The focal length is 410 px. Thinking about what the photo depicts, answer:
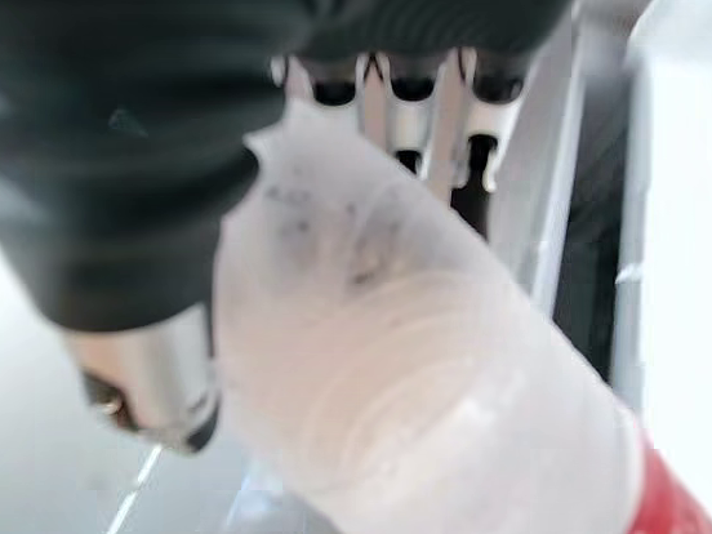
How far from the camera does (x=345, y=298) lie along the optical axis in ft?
0.318

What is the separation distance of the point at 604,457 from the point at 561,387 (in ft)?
0.063

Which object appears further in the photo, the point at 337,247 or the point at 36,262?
the point at 337,247

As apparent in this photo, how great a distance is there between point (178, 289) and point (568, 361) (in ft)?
0.314

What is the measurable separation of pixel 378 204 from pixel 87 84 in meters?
0.069

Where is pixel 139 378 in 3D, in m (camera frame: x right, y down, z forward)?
(-0.038, 0.020, 0.070)

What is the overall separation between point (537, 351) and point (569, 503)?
3.6cm

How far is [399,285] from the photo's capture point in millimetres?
98

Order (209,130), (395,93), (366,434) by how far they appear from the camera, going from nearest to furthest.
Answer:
(209,130), (366,434), (395,93)

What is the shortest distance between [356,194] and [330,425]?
5.6cm

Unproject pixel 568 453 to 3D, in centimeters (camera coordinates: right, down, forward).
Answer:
(5.1, 4.5, 9.8)

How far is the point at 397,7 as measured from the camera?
0.070 meters

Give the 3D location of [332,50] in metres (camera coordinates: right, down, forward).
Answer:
(-0.005, -0.042, 0.080)

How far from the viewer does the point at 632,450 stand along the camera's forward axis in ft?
0.338

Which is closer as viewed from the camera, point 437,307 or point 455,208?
point 437,307

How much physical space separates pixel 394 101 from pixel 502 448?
0.356ft

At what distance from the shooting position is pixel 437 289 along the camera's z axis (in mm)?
98

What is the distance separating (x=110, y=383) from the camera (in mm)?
70

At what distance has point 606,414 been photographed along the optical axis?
0.105 m

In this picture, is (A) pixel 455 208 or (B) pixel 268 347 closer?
(B) pixel 268 347

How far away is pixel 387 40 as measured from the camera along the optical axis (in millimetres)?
77

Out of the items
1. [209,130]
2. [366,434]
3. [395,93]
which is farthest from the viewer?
[395,93]

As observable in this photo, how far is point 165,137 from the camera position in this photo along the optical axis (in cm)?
4.9
